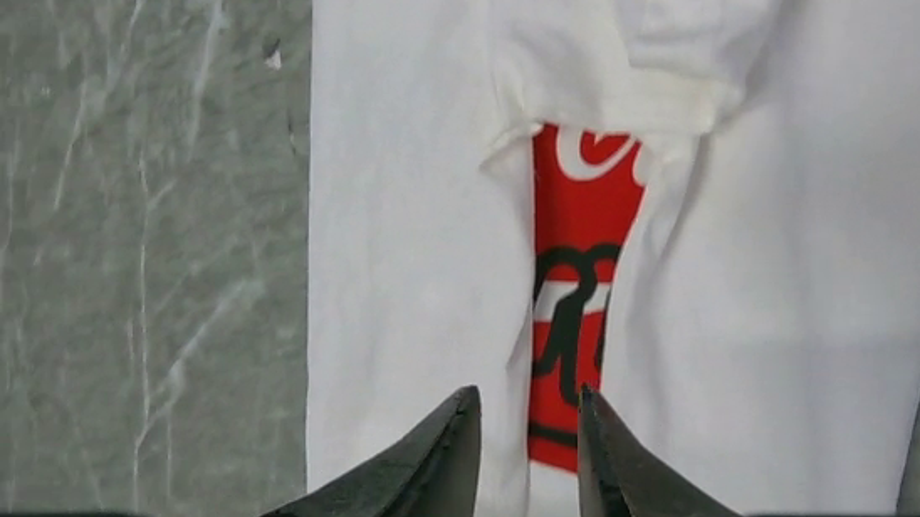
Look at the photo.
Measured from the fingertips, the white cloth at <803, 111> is 14.4 cm away.
